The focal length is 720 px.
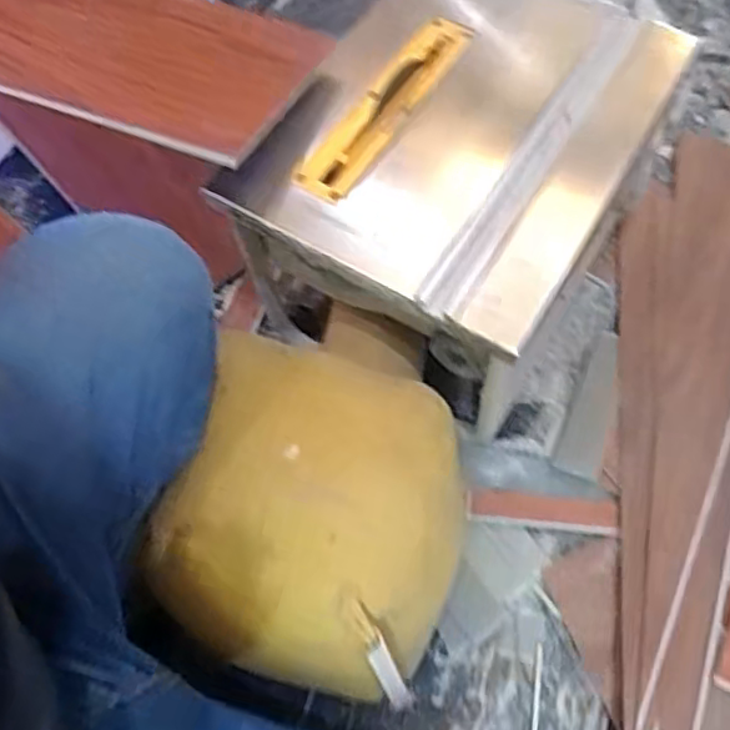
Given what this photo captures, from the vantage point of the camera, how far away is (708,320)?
0.83m

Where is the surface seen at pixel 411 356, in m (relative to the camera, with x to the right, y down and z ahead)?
(0.050, -0.009, 0.715)

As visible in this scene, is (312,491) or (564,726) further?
(564,726)

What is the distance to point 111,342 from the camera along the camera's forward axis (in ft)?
1.49

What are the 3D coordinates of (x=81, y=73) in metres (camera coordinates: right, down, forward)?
(-0.229, -0.243, 0.632)

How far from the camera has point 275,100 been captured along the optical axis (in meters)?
0.62

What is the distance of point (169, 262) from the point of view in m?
0.47

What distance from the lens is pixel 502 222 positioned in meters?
0.60

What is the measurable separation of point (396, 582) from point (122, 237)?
0.949 ft

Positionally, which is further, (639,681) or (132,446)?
(639,681)

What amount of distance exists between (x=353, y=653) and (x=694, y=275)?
64.0cm

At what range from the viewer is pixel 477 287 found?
579mm

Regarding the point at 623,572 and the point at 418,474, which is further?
the point at 623,572

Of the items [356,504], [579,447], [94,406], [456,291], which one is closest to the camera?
[94,406]

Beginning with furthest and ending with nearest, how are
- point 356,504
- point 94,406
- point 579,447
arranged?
point 579,447
point 356,504
point 94,406

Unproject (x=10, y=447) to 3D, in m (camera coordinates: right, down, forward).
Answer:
(-0.195, 0.046, 0.441)

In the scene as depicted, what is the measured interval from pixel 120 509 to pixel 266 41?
435 millimetres

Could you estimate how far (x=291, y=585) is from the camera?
0.49 meters

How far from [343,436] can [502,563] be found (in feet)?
0.98

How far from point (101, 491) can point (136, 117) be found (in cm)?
29.8

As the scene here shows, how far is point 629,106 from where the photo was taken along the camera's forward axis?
23.58 inches

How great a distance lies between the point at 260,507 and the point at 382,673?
0.15m

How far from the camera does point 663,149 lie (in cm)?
99.9
